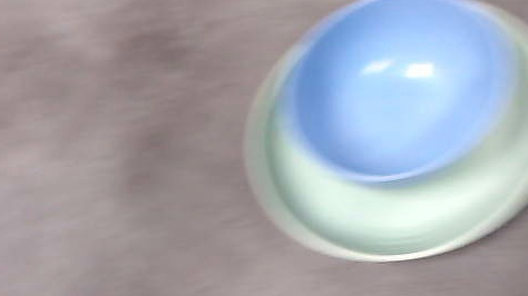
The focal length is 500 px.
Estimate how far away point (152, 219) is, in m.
0.382
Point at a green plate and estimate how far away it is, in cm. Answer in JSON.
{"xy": [400, 226], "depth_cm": 32.9}
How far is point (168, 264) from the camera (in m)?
0.365
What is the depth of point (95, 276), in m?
0.376
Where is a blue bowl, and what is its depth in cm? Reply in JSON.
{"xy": [400, 80], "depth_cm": 37.2}
